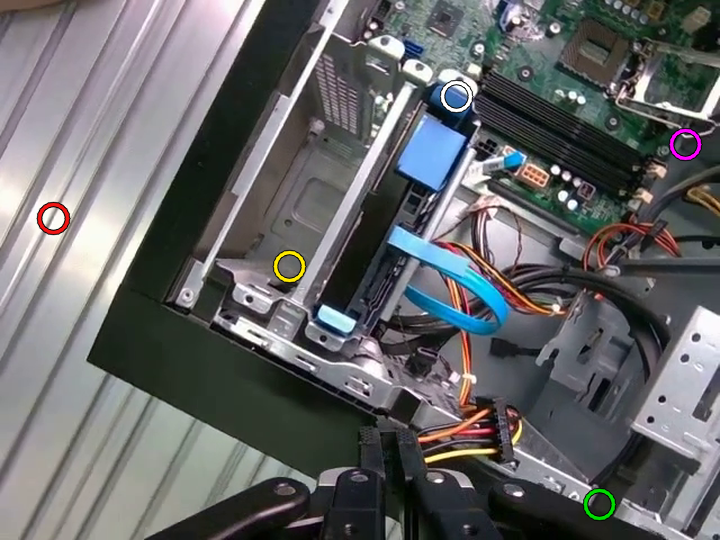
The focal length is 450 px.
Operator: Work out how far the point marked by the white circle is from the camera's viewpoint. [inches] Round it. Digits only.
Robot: 7
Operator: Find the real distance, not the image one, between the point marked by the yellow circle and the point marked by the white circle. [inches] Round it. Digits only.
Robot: 8
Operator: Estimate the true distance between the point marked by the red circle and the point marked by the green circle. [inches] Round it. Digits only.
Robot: 16
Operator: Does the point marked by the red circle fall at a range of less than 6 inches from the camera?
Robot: no
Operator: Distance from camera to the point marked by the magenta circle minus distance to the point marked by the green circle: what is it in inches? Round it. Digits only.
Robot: 6
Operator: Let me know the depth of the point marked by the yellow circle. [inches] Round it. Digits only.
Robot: 13
